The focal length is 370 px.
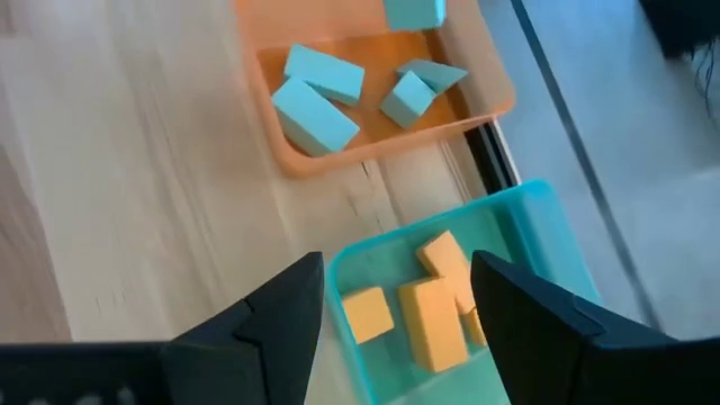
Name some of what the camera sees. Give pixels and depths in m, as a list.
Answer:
- teal tray [540, 226]: 0.325 m

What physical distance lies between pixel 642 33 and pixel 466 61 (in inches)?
96.01

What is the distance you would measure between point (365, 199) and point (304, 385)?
217 mm

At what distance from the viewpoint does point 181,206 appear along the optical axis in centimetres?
24.6

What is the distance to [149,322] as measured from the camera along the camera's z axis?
0.735 feet

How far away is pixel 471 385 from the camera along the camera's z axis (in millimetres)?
292

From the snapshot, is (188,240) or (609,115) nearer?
(188,240)

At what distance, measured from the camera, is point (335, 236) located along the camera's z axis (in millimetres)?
281

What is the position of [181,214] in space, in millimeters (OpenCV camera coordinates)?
(-125, 7, 245)

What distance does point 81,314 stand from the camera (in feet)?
0.698

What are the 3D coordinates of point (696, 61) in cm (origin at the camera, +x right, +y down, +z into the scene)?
(179.5, -77.4, 197.4)

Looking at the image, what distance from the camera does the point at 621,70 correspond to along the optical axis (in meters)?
1.924

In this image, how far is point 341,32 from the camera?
1.044 feet

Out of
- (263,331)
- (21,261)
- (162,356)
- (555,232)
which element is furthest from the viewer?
(555,232)

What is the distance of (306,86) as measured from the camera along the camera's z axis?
0.262 meters

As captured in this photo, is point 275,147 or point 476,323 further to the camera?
point 476,323

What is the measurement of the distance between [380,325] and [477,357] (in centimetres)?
10.7

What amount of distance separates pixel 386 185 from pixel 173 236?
0.535ft
